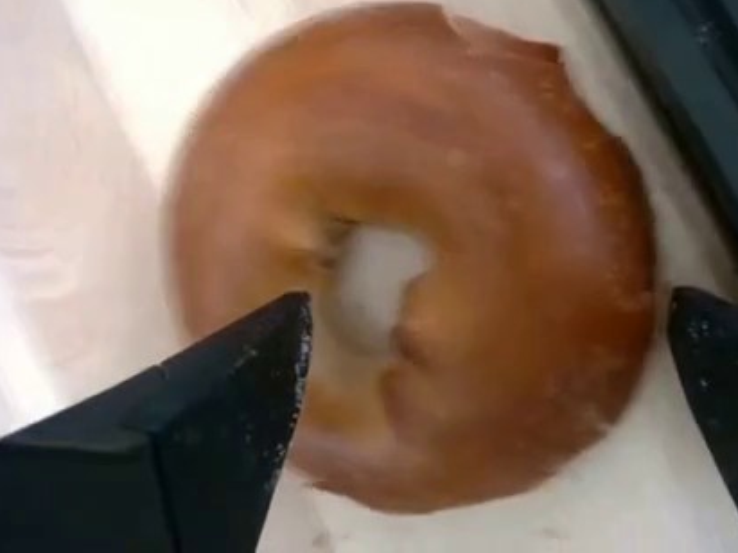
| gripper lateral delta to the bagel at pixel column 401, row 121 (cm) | left 1.5 |
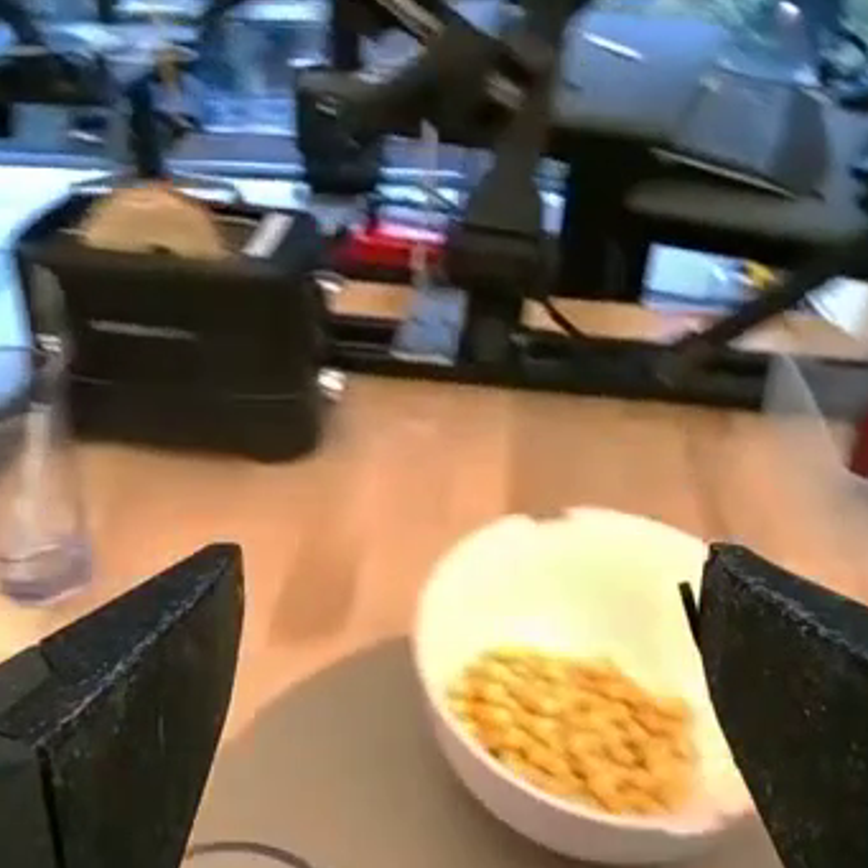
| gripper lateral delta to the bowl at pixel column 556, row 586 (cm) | right 8.5 |
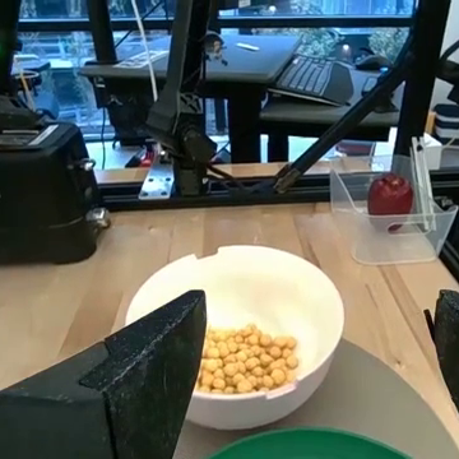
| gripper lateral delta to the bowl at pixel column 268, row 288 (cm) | left 2.0 |
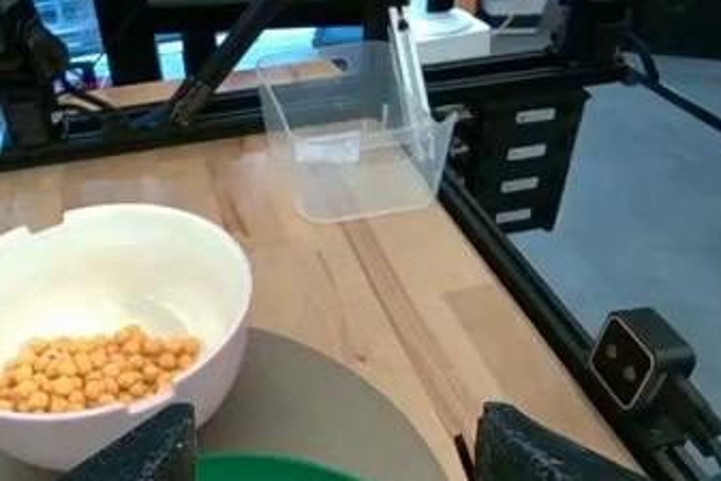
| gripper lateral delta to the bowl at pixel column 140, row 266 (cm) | left 9.3 |
